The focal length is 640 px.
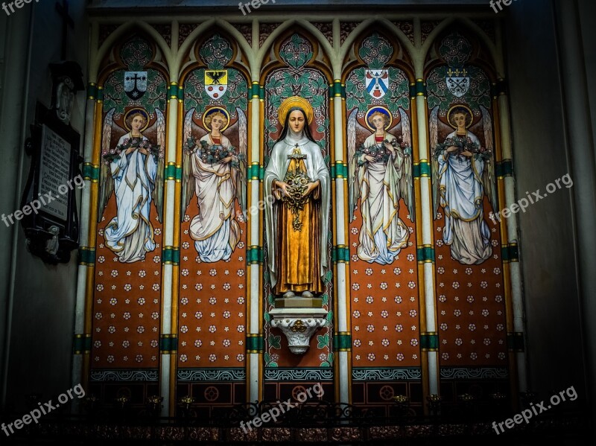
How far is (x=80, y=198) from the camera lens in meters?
8.83

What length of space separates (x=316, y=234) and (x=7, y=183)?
3808 mm

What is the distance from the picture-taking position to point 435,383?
8.38m

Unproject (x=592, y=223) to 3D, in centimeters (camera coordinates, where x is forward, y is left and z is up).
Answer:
(685, -315, -1)

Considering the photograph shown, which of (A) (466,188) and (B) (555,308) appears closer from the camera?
(B) (555,308)

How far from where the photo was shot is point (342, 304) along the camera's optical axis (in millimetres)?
8602

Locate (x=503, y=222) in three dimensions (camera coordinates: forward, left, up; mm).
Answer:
(8844, -2842, 10)

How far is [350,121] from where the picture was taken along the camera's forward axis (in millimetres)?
9195

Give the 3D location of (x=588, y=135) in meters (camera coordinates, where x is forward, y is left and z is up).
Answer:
(7.02, -3.18, 0.95)

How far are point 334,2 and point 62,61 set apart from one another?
12.7ft

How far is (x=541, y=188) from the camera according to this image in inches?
313

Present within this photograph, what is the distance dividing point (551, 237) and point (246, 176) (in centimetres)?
408

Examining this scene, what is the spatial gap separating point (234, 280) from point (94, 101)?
3.26 metres

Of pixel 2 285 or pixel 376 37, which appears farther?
pixel 376 37

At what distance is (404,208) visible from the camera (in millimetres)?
8945

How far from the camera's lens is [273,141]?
9102 millimetres

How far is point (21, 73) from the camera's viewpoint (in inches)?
282

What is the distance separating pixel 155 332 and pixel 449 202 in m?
4.41

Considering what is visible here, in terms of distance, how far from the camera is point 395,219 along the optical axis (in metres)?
8.91

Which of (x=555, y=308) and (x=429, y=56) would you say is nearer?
(x=555, y=308)

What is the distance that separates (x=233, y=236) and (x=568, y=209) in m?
4.28
